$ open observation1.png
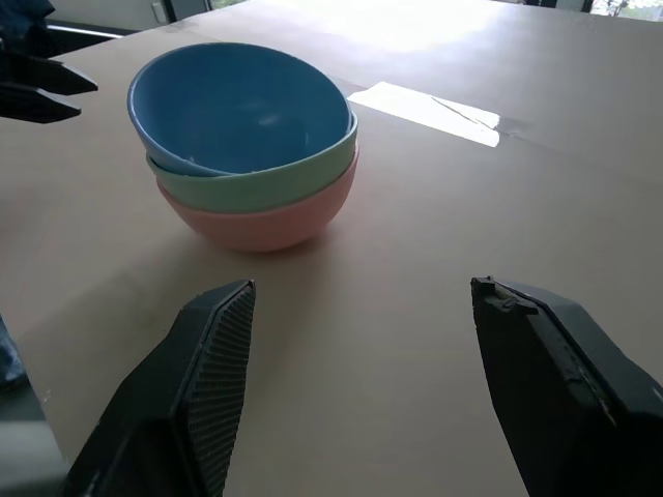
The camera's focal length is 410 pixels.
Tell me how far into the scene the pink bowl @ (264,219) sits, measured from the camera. Seen from the camera, the pink bowl @ (264,219) lies at a depth of 9.0 inches.
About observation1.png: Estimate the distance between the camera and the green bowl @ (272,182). The green bowl @ (272,182) lies at roughly 8.3 inches from the camera.
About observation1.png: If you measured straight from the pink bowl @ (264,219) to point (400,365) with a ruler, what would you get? Taking depth into account, the pink bowl @ (264,219) and point (400,365) are 4.2 inches apart.
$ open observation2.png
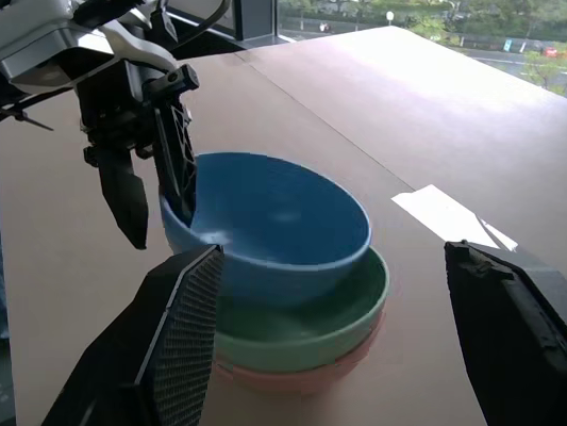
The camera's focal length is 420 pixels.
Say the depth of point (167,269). From where the picture was taken, point (167,269) is about 3.2 inches away.
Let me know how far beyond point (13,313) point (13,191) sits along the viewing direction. The depth of point (13,191) exceeds that of point (13,313) by 4.3 inches.
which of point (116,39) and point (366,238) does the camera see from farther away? Checking point (116,39) against point (366,238), the farther from the camera turns out to be point (366,238).
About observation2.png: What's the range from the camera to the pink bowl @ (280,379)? The range from the camera to the pink bowl @ (280,379) is 9.3 inches.
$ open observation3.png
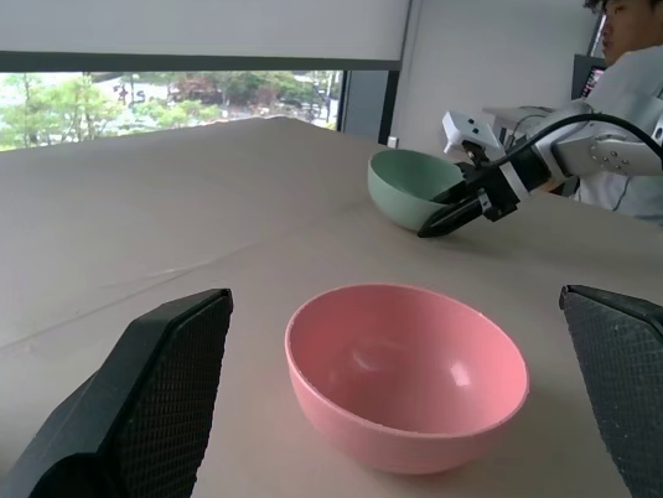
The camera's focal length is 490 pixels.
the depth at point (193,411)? The z-distance from the camera to point (193,411) is 3.2 inches.
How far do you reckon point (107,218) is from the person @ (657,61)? The real-world distance between point (107,218) and the person @ (657,61) is approximately 39.2 inches.
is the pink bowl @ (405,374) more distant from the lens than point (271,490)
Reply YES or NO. YES
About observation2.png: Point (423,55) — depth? The picture puts point (423,55) at a depth of 31.6 inches.
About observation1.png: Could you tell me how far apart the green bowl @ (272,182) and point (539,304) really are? The distance separating the green bowl @ (272,182) and point (539,304) is roughly 6.2 inches.
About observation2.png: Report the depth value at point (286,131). Point (286,131) lies at roughly 22.3 inches from the camera.
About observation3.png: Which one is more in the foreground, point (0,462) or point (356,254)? When point (0,462) and point (356,254) are compared by distance to the camera, the closer is point (0,462).
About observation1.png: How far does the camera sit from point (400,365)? The range from the camera to point (400,365) is 8.2 inches.
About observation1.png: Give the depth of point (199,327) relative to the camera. Point (199,327) sits 2.9 inches from the camera.
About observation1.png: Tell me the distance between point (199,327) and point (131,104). The real-world distance between point (199,327) and point (131,104) is approximately 7.7 inches.
